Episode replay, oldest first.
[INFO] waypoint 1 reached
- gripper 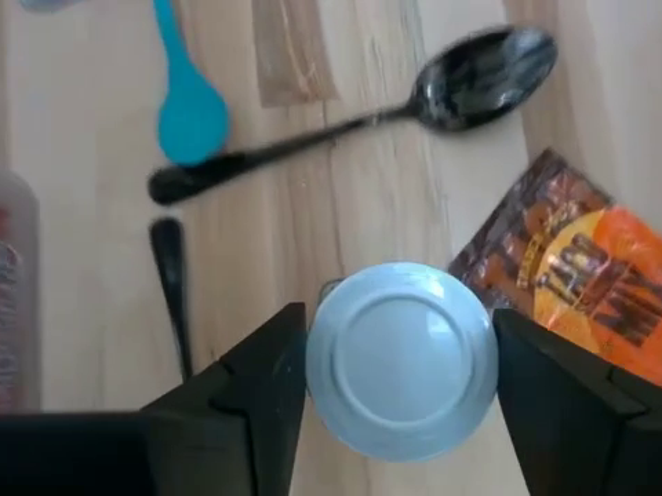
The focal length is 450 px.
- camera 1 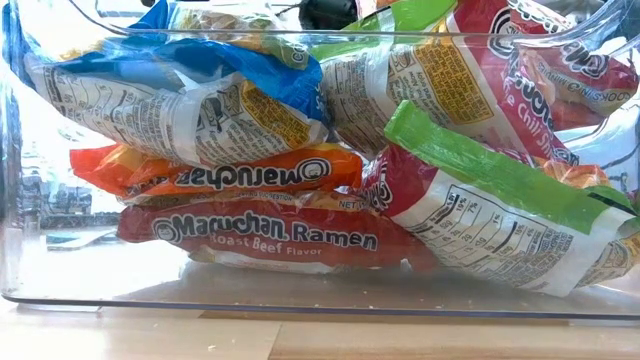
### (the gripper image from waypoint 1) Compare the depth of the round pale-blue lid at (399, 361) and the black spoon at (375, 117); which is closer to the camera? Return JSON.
{"answer": "round pale-blue lid"}

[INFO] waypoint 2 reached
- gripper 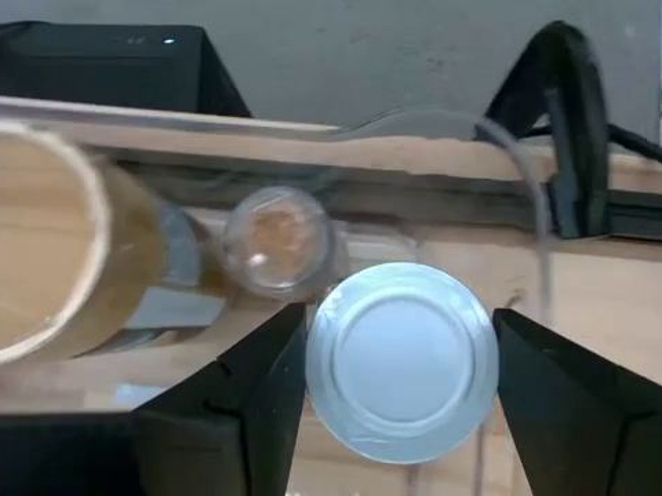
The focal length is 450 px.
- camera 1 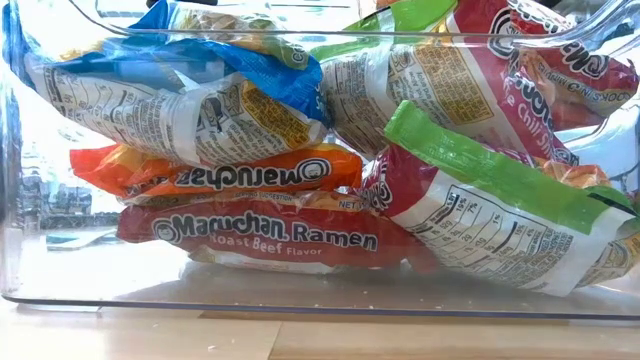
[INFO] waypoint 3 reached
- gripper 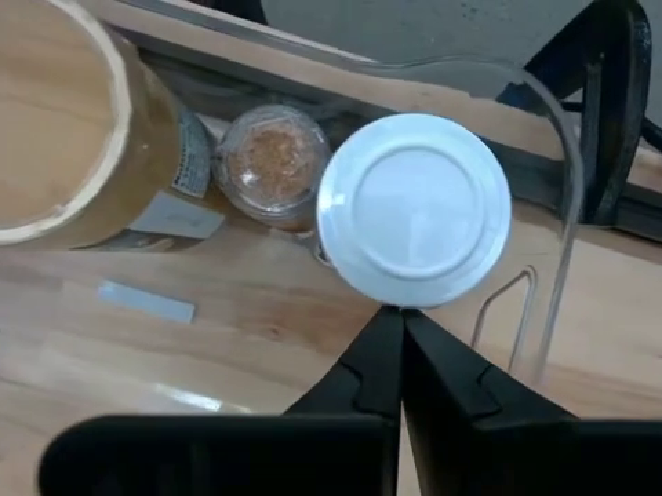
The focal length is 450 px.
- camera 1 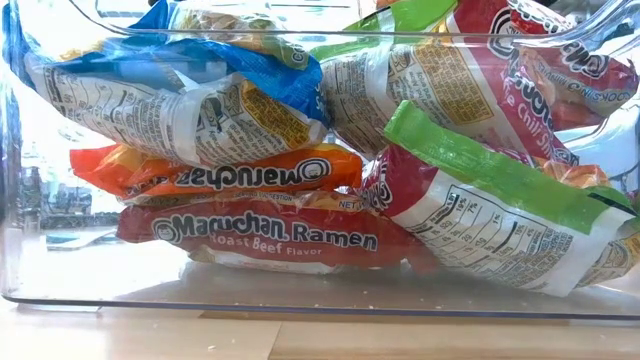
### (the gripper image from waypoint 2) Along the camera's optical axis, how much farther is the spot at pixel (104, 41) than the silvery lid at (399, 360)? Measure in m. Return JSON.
{"answer_m": 0.544}

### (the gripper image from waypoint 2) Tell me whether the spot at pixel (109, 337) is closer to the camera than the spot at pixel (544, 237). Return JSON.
{"answer": true}

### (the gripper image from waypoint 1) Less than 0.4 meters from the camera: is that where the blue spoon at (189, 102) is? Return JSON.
{"answer": true}

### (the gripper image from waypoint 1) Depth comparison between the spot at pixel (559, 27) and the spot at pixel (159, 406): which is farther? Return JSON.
{"answer": "spot at pixel (559, 27)"}

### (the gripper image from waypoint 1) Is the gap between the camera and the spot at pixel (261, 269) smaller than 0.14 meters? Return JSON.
{"answer": false}

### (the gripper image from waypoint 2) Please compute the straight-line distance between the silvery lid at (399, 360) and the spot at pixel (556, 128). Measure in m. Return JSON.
{"answer_m": 0.151}

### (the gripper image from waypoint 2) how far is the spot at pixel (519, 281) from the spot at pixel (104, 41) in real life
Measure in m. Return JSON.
{"answer_m": 0.665}

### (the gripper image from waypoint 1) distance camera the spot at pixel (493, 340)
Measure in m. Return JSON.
{"answer_m": 0.095}

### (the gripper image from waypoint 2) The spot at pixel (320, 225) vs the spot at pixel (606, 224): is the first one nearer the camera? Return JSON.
{"answer": true}

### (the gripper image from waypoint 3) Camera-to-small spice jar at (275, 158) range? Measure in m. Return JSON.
{"answer_m": 0.155}

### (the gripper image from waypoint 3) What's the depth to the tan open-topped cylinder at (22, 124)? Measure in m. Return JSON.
{"answer_m": 0.103}

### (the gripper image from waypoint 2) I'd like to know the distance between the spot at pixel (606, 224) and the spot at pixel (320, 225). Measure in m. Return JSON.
{"answer_m": 0.129}

